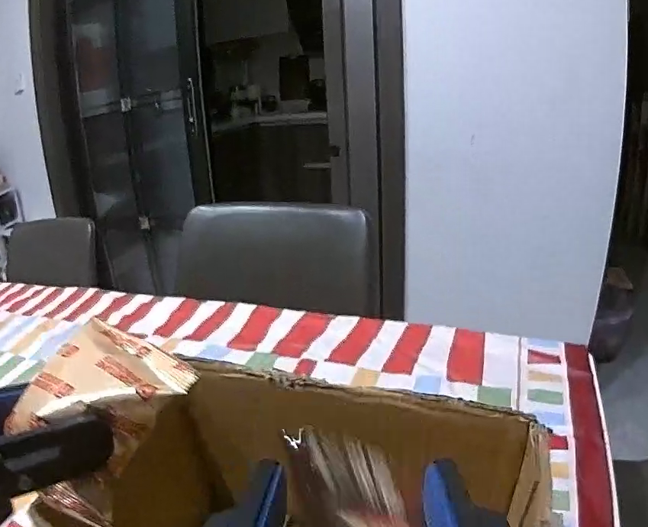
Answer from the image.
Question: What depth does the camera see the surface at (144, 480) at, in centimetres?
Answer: 26

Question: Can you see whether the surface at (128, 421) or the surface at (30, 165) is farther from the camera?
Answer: surface at (30, 165)

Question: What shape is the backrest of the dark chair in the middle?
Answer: It is roughly rectangular with rounded top corners.

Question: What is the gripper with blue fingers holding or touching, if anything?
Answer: A blurry, shiny brownish packet

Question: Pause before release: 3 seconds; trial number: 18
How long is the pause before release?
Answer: 3 seconds

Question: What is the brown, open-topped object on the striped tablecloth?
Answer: It is a cardboard box.

